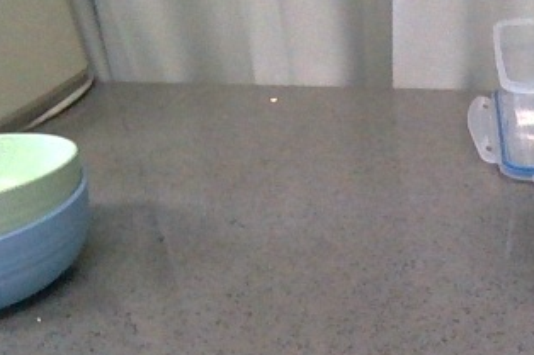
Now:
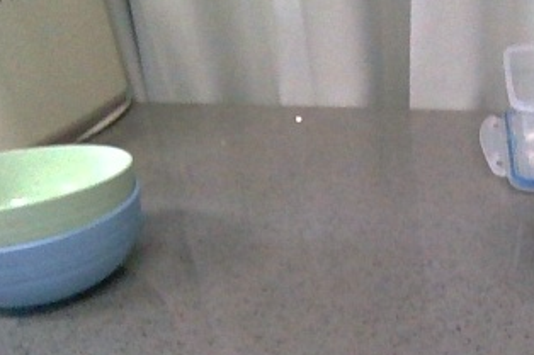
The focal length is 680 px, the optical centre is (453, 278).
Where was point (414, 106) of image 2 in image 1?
[397, 85]
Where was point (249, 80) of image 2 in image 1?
[220, 58]
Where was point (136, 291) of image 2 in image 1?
[86, 298]
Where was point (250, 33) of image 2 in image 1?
[221, 6]
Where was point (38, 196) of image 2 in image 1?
out of view
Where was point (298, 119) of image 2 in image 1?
[273, 100]
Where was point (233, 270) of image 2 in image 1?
[195, 273]
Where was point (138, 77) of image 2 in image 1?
[100, 53]
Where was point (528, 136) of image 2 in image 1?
[520, 119]
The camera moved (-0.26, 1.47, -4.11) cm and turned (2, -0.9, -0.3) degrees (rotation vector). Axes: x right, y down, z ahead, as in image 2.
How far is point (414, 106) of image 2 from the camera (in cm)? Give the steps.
Match in image 1: (397, 85)
Lens distortion: small
Without the rotation = (397, 85) rotated by (-2, 0.9, 0.3) degrees = (409, 110)
Shift in x = 409 - 414 = -5 px, too small to triangulate
Depth ~ 75.7 cm
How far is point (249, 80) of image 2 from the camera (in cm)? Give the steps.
Match in image 1: (220, 58)
Lens distortion: small
Without the rotation = (220, 58) rotated by (-2, 0.9, 0.3) degrees = (235, 84)
Shift in x = 235 - 249 = -14 px
Pixels from centre = 235 - 453 = -218 px
Depth = (focal length * move right - pixels from centre * move ahead) / shift = (680 * (-0.26) - (-218) * (-4.11)) / (-14) = (-176.8 - 895.98) / (-14) = -1072.78 / (-14) = 76.6 cm
